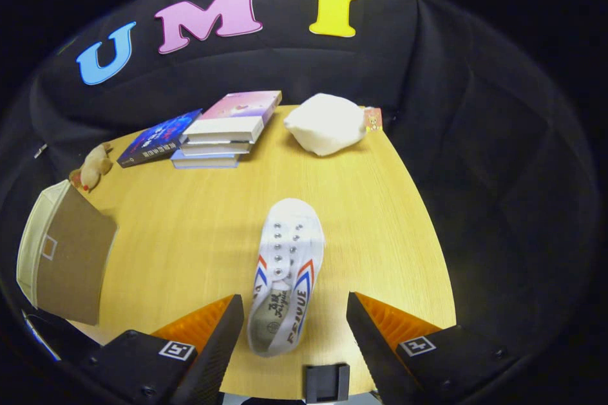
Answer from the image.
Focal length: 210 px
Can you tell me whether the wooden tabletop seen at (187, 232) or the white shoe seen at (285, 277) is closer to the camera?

Should be the white shoe.

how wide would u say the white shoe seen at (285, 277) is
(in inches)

2.7 inches, roughly.

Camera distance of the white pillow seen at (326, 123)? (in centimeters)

Estimated at 36.3 centimeters.

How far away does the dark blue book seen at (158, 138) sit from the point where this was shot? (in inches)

Roughly 17.2 inches.

